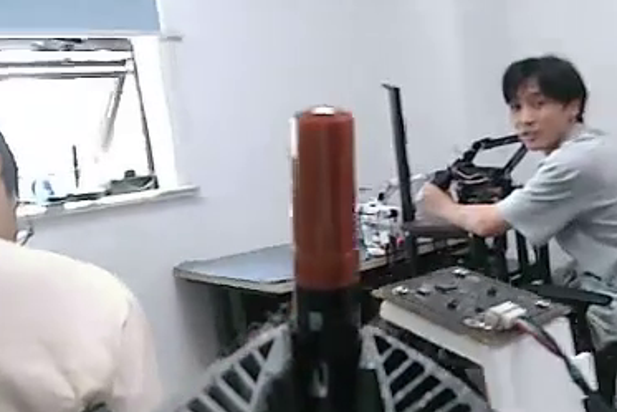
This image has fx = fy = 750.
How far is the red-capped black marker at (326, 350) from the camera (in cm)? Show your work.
Physical size ≈ 1.1 cm
Endpoints: (295, 351), (359, 350)
Apparent size = sqrt((359 - 295)^2 + (351 - 350)^2) = 64 px
Depth = focal length * physical size / apparent size = 750 * 1.1 / 64 = 12.9 cm
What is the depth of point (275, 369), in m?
0.116
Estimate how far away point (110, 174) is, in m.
2.401
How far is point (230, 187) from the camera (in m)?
2.581
